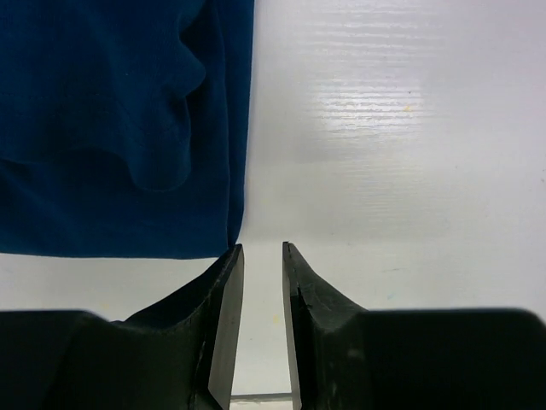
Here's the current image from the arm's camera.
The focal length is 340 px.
From the lens, the spot at [474, 142] is about 7 in away.
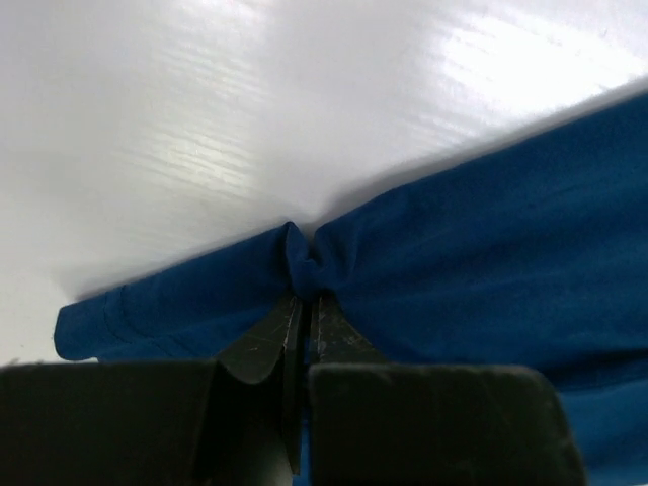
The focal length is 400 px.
From the lens, the spot at [90, 161] is about 5 in away.
